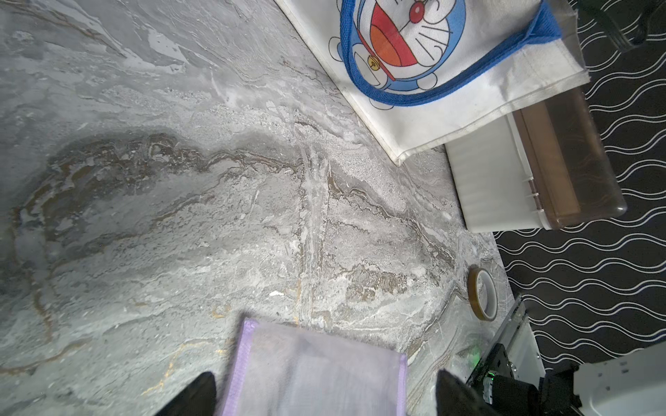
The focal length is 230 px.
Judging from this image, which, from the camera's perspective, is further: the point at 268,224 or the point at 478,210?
the point at 478,210

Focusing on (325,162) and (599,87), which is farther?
(599,87)

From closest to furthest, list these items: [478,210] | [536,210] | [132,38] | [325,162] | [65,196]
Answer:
[65,196], [132,38], [325,162], [536,210], [478,210]

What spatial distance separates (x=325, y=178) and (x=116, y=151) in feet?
0.62

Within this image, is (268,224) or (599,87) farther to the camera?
(599,87)

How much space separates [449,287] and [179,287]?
0.41 metres

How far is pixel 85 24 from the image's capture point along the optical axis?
0.17 metres

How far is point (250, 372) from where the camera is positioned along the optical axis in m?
0.21

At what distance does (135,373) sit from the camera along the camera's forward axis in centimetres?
16.5

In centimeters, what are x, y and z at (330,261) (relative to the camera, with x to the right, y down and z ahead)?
(0.3, 7.1, 27.2)

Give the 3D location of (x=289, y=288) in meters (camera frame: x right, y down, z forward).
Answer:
(-0.039, 0.087, 0.237)

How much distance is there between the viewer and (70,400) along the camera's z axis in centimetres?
14.6

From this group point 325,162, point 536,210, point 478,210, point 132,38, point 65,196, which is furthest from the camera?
point 478,210

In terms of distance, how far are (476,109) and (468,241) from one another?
0.992 feet

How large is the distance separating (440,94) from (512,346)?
0.54 m

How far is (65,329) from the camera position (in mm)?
148

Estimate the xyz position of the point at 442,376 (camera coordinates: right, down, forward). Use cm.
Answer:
(4.7, 6.9, 9.5)

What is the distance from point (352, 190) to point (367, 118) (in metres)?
0.10

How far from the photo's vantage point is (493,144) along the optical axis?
388 mm

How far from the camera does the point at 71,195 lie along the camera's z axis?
0.16 meters

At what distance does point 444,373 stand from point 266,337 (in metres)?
0.17

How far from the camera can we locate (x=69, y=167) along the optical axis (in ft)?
0.51

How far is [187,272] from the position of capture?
189 millimetres
